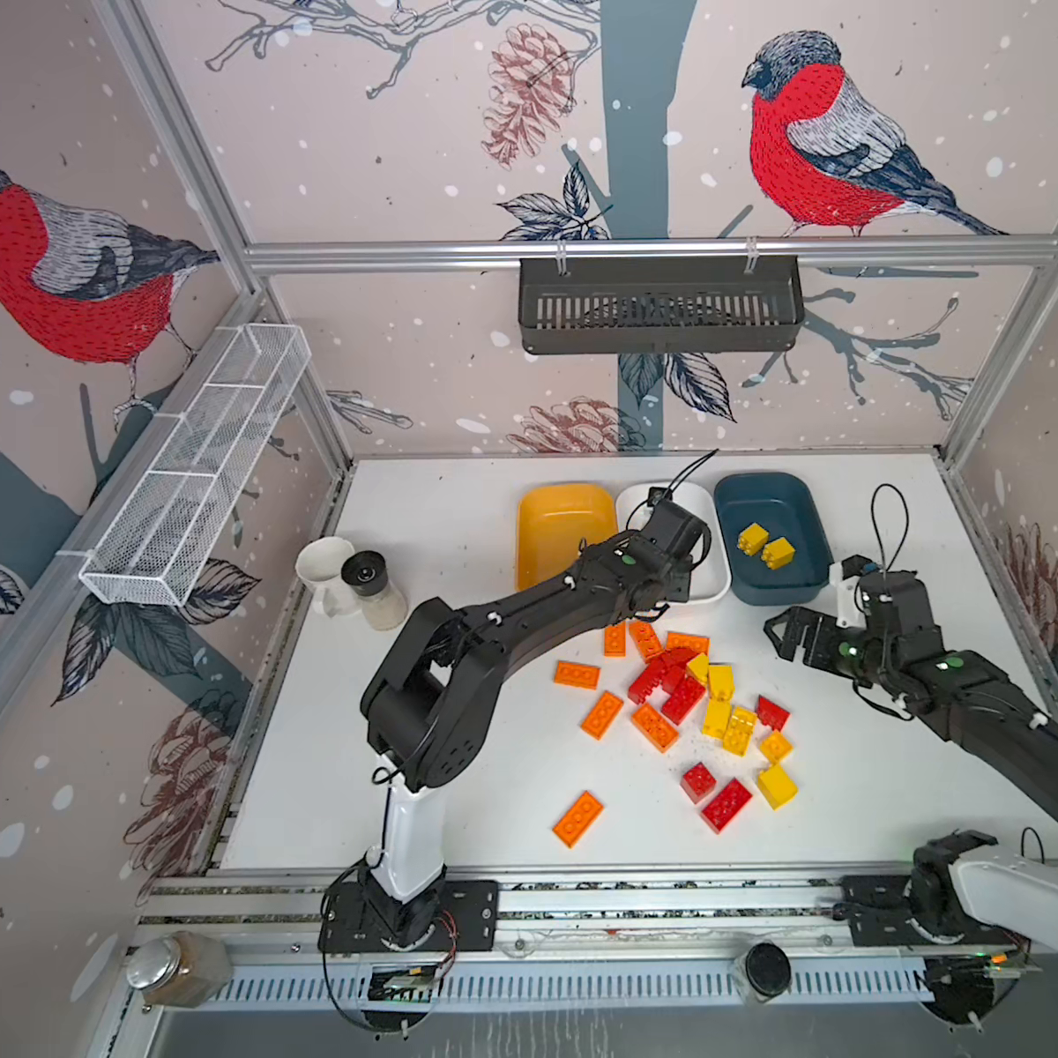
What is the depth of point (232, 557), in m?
0.952
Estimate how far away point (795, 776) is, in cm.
83.8
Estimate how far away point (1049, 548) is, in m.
0.994
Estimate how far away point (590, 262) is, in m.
0.939
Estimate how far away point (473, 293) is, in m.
1.020
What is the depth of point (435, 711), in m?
0.498
